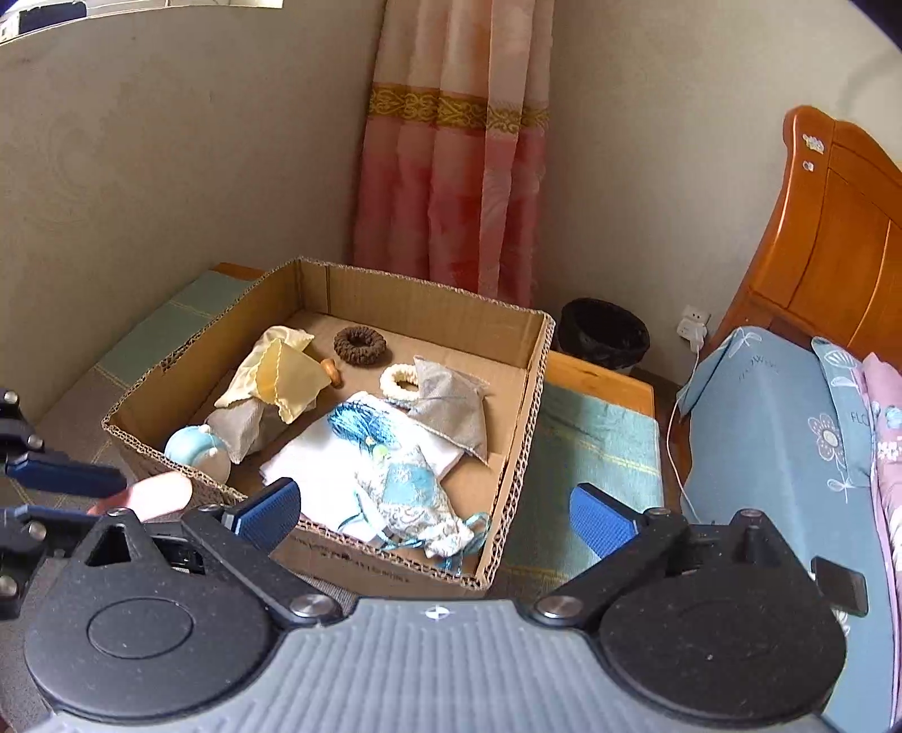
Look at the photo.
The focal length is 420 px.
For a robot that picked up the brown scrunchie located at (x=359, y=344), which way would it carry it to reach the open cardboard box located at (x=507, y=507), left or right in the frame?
Right.

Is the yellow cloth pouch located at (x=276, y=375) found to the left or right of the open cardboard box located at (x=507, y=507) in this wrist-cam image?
Left.

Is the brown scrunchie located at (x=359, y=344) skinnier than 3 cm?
Nope.

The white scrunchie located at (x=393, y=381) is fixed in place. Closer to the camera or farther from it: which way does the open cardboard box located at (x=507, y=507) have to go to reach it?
Farther.

